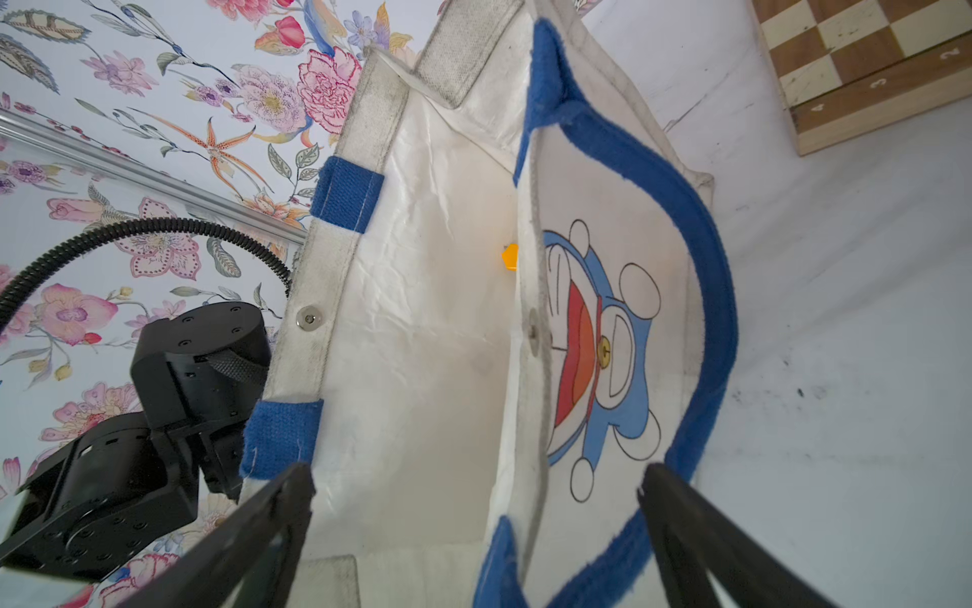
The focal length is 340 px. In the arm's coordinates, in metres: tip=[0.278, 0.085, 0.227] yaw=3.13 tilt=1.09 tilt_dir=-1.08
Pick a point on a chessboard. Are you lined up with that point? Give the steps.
Chessboard: at (872, 62)
Going straight down, the gripper lands at: (509, 483)
Offset right in the image ≈ 0.157 m
Offset up in the image ≈ 0.210 m
Image right, in the arm's axes = (cos(yaw), sin(yaw)) = (cos(3.13), sin(3.13)) = (-1.000, 0.012)
Image up, in the arm's axes = (-sin(yaw), cos(yaw)) = (-0.012, -1.000)
Move = offset right × image right + offset up × image up = 0.157 × (-1.000, 0.012) + 0.210 × (-0.012, -1.000) = (-0.160, -0.208) m
Goal = tip + move = (0.278, 0.085) + (-0.160, -0.208) = (0.118, -0.123) m
Distance to move = √((-0.160)² + (-0.208)²) = 0.262 m
Lined up (within 0.02 m)? 0.262 ≥ 0.02, so no
